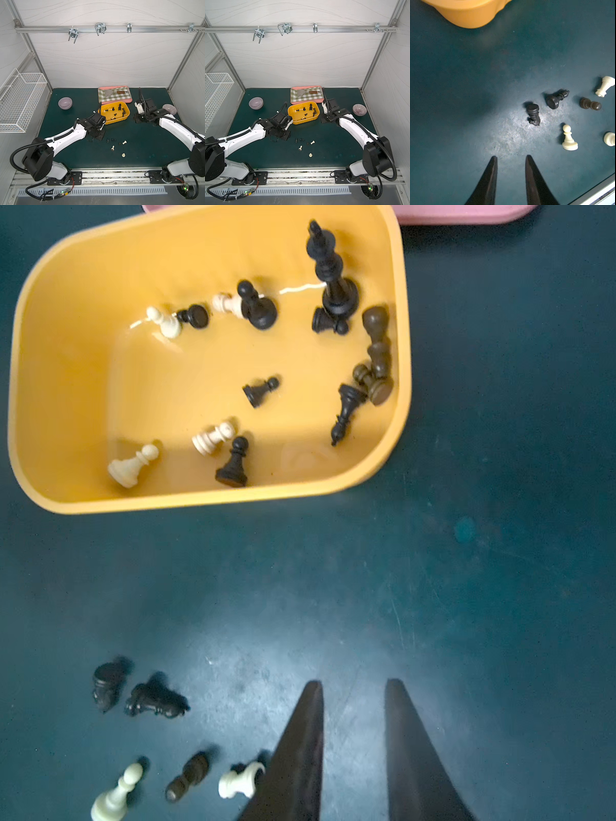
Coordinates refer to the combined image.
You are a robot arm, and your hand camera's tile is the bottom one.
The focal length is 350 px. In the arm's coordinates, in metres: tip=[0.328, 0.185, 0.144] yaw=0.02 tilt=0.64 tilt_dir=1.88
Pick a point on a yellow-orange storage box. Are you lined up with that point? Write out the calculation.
Yellow-orange storage box: at (19, 365)
Where the gripper would land if lowered vertically: (387, 621)
Gap right in the picture ≈ -0.220 m
Gap up in the picture ≈ 0.147 m
Picture right, in the arm's axes = (cos(yaw), sin(yaw)) = (cos(0.02), sin(0.02)) = (1.000, 0.020)
Picture up, in the arm's axes = (-sin(yaw), cos(yaw)) = (-0.020, 1.000)
Move = gap right * picture right + gap up * picture up = -0.220 * (1.000, 0.020) + 0.147 * (-0.020, 1.000) = (-0.223, 0.143) m
Target = tip + move = (0.328, 0.185) + (-0.223, 0.143) = (0.105, 0.328) m
Length of the move = sqrt((-0.223)^2 + 0.143^2) = 0.265 m
Lined up (within 0.02 m)? 0.265 >= 0.02, so no
